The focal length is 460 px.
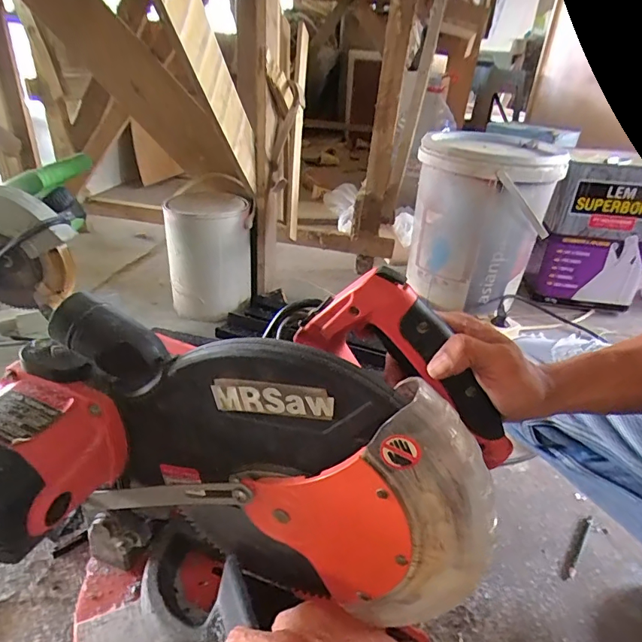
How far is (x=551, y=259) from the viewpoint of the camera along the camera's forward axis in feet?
3.483

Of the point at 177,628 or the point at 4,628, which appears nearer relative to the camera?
the point at 177,628

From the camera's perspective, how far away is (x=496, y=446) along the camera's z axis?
1.239 feet

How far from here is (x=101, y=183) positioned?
1545mm

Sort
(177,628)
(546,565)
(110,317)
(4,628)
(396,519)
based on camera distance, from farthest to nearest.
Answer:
(546,565) → (4,628) → (177,628) → (110,317) → (396,519)

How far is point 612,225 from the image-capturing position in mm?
996

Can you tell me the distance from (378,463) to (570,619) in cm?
39.9

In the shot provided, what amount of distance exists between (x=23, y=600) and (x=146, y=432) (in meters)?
0.280

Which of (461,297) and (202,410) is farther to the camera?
(461,297)

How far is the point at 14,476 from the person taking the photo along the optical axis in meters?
0.296

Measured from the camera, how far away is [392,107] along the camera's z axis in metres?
0.985

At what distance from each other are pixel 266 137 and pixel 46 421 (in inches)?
26.48

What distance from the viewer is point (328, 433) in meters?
0.303

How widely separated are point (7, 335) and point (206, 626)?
65.0cm

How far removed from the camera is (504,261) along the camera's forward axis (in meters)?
0.973

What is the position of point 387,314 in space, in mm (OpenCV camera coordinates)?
(50, -5, 346)

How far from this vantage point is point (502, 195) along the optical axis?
34.84 inches

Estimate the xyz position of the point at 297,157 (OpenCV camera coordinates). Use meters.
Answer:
(-0.047, -0.326, 0.912)

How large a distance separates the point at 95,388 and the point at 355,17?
88.76 inches

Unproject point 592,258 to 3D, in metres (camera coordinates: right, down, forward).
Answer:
(0.613, -0.140, 1.035)

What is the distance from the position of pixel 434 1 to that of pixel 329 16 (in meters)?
1.393

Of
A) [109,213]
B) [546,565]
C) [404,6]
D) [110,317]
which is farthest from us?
[109,213]

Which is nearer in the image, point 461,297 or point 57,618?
point 57,618
